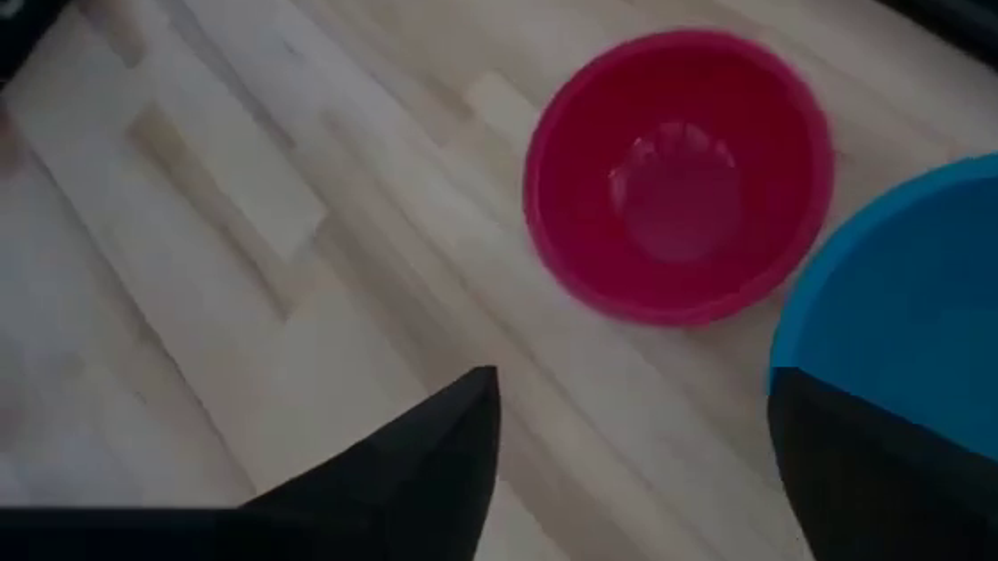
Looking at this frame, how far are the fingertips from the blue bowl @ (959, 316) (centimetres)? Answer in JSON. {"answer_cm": 17.7}
